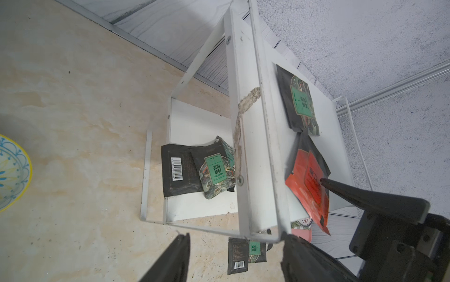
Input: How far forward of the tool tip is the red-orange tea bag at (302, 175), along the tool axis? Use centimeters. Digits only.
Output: 6.5
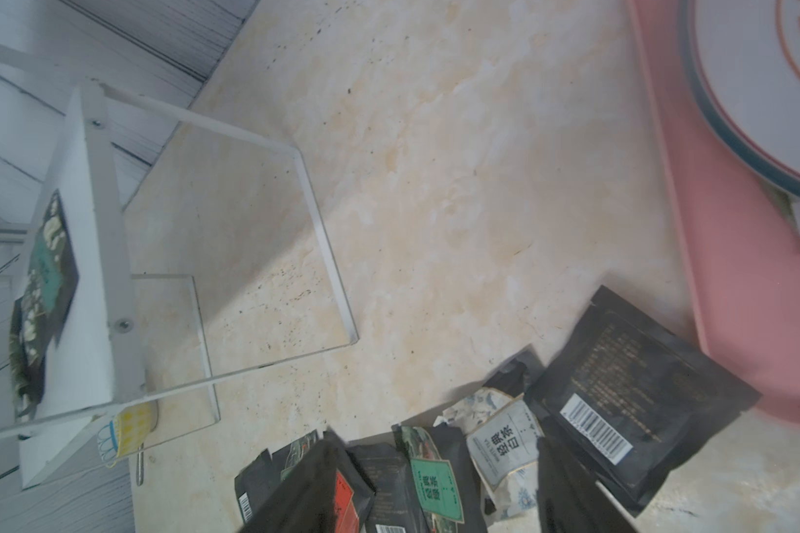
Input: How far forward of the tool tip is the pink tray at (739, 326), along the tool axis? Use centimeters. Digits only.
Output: 6.2
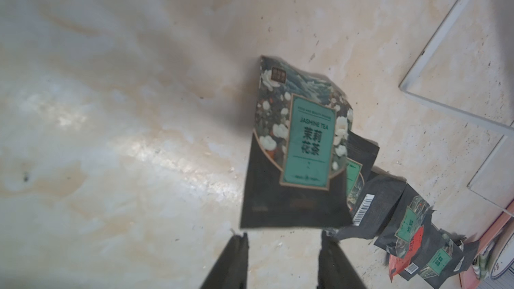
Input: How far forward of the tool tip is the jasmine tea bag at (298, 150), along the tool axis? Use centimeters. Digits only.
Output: 3.6
